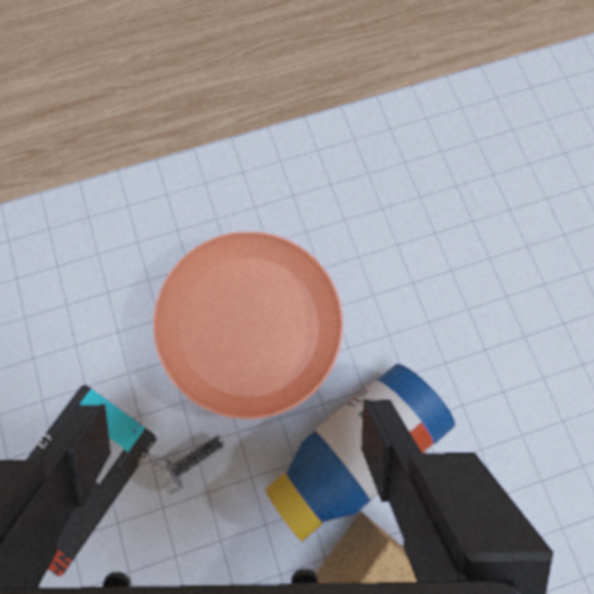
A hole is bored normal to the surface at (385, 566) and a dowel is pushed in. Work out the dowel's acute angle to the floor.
89 deg
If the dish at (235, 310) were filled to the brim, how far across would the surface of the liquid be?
0.101 metres
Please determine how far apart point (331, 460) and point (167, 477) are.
0.084 metres
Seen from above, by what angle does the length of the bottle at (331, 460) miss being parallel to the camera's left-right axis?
39 deg
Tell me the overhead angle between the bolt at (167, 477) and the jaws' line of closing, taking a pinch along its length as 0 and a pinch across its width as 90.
31 deg
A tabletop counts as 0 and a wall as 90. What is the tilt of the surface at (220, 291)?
0 deg
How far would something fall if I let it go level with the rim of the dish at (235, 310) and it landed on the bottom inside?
0.016 metres
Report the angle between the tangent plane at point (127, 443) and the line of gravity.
90 deg
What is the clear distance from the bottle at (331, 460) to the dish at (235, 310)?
0.015 metres
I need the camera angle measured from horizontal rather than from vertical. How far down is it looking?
76 deg
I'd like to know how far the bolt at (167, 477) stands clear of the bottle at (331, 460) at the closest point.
0.030 metres
